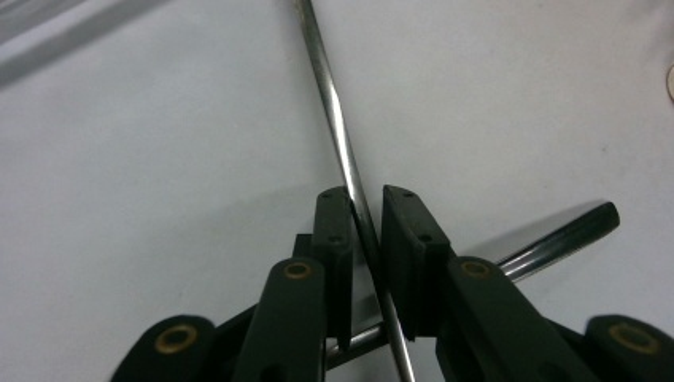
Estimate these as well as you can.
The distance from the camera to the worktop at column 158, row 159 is 109 mm.
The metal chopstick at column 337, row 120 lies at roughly 115 mm from the camera.
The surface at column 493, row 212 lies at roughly 116 mm from the camera.
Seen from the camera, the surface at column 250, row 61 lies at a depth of 115 mm.
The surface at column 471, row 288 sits 60 mm from the camera.
